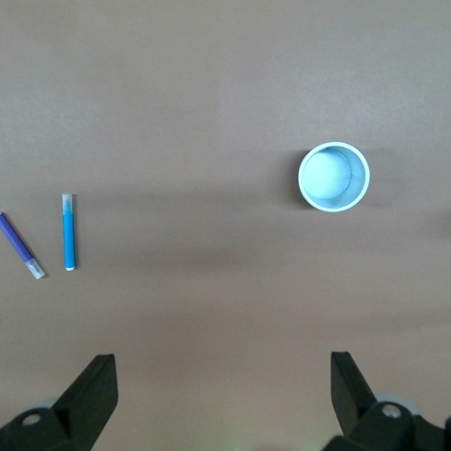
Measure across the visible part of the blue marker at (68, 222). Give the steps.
Actual size ≈ 12.9 cm
Edge pixels: (67, 193), (70, 269)
Size in the image = sqrt((70 - 67)^2 + (269 - 193)^2) = 76 px
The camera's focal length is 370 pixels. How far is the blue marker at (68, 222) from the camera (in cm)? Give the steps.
Depth = focal length * actual size / size in the image = 370 * 12.9 / 76 = 62.8 cm
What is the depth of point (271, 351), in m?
0.630
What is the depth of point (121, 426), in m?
0.693
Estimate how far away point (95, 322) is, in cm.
64.8
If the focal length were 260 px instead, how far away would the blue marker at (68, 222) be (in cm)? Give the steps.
Depth = focal length * actual size / size in the image = 260 * 12.9 / 76 = 44.1 cm
